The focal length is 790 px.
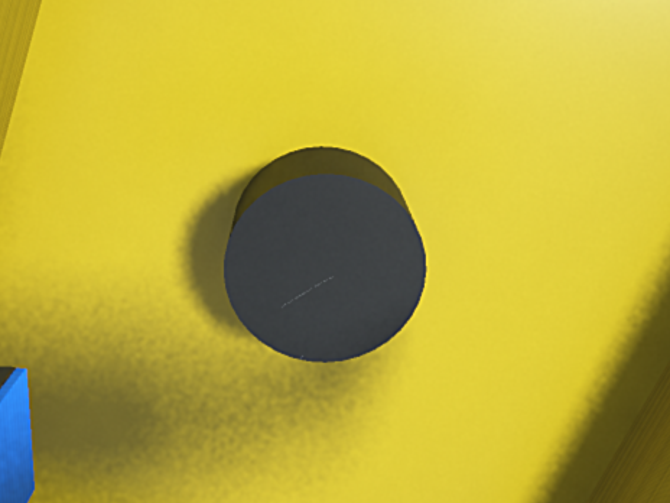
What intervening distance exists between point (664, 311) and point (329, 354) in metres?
0.097

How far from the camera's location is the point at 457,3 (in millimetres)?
190

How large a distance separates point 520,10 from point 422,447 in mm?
124

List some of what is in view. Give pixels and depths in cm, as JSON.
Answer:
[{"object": "tray", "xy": [416, 57], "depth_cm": 19.4}, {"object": "cylinder", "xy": [324, 256], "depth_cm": 18.3}]

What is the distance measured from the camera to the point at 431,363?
0.225 meters

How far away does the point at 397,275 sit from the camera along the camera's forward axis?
7.31 inches

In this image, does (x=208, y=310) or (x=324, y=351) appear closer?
(x=324, y=351)

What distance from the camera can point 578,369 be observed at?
0.228m

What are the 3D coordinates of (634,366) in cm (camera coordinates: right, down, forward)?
(8.4, 3.2, 22.8)

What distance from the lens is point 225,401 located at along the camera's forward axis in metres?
0.226

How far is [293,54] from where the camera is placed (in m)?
0.193

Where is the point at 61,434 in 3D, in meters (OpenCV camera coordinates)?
(-0.079, 0.053, 0.228)

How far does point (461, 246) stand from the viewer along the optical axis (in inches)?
8.38

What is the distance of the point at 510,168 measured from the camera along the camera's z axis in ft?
0.675

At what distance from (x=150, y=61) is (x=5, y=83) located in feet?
0.114

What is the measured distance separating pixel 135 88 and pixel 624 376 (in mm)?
155
